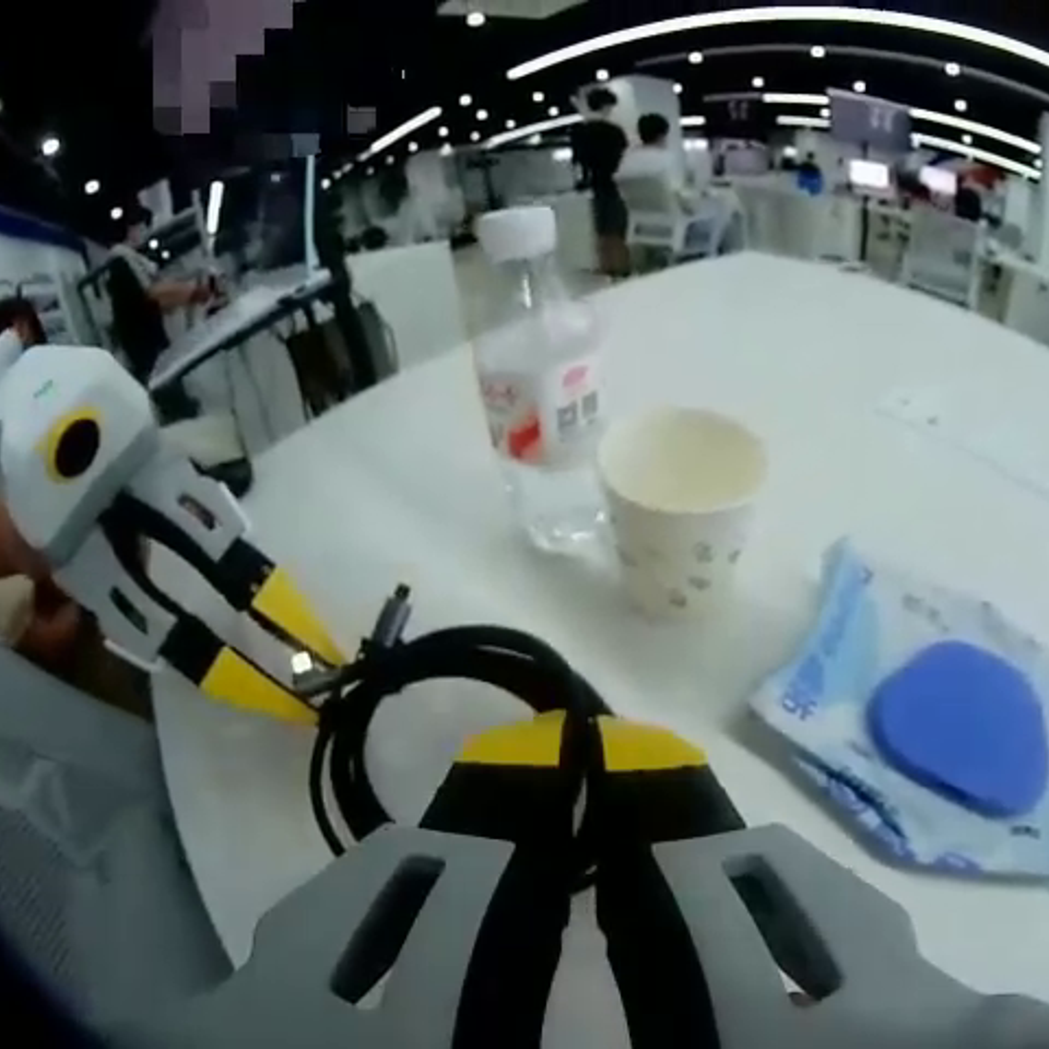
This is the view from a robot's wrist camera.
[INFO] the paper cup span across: 0.054m.
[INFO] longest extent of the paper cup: 0.096m.
